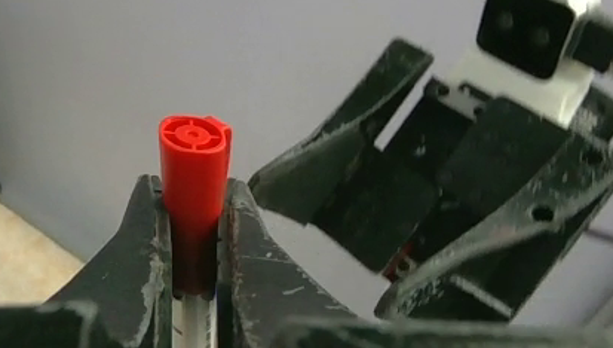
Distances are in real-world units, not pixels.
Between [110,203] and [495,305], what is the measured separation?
74.1 cm

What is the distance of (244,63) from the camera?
83.0 cm

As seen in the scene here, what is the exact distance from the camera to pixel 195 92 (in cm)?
85.3

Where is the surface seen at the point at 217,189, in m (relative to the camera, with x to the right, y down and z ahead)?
(-0.016, 0.003, 0.115)

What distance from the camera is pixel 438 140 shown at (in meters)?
0.320

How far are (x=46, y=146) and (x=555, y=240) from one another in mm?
808

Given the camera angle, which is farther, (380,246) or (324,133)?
(380,246)

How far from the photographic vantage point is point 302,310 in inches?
3.24

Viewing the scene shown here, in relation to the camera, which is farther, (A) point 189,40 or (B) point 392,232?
(A) point 189,40

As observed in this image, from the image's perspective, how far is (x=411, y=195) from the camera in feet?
1.011

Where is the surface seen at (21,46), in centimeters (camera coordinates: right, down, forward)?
(-41.9, -18.5, 88.0)

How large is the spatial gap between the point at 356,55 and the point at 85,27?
14.90 inches

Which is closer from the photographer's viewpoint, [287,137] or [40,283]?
[40,283]

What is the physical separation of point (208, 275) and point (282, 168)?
0.476 ft

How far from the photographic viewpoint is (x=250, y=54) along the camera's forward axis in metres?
0.825

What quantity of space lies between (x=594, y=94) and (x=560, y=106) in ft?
0.199

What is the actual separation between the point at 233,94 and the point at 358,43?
0.175 metres

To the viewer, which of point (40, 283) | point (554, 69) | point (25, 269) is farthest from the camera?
point (25, 269)

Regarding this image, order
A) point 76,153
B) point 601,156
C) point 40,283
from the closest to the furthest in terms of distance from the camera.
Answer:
1. point 40,283
2. point 601,156
3. point 76,153

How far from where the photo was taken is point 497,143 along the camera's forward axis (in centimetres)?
29.9

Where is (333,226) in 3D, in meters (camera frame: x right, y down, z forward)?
(0.011, 0.025, 0.318)

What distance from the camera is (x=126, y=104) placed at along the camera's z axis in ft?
2.875

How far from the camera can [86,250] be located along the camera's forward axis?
9.6 centimetres
